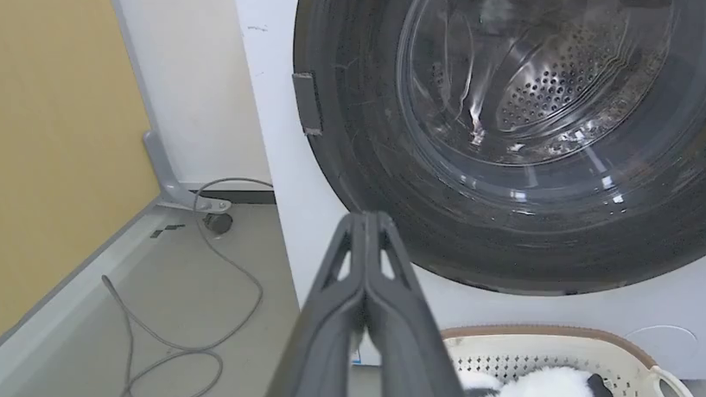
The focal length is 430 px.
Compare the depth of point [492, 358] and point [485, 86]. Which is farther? Point [492, 358] is the farther one.
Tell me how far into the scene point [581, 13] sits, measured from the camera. The camera is 399 mm from point [581, 13].
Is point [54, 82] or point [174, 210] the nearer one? The nearer one is point [54, 82].
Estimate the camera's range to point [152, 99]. 1081 mm or so.
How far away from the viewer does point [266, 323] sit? Roughly 824 mm from the viewpoint.
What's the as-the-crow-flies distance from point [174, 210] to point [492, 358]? Just about 990 mm.
